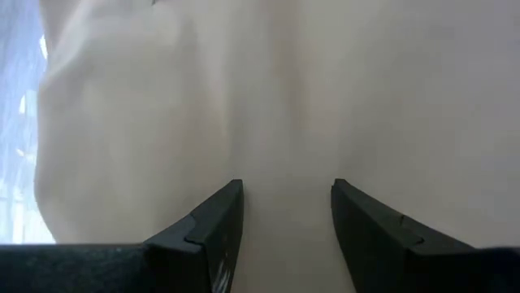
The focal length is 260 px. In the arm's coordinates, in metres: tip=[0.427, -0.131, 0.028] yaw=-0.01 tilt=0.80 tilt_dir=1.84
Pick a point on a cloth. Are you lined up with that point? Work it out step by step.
Cloth: at (286, 94)
Where the gripper would land, going straight down: (291, 195)
Gap right in the picture ≈ 0.002 m
Gap up in the picture ≈ 0.045 m
Picture right, in the arm's axes = (cos(yaw), sin(yaw)) = (cos(-0.01), sin(-0.01)) = (1.000, -0.010)
Picture up, in the arm's axes = (-sin(yaw), cos(yaw)) = (0.010, 1.000)
Move = gap right * picture right + gap up * picture up = 0.002 * (1.000, -0.010) + 0.045 * (0.010, 1.000) = (0.002, 0.045) m
Target = tip + move = (0.427, -0.131) + (0.002, 0.045) = (0.429, -0.086) m
Distance to move = sqrt(0.002^2 + 0.045^2) = 0.045 m
Lined up (within 0.02 m)? 0.045 >= 0.02, so no
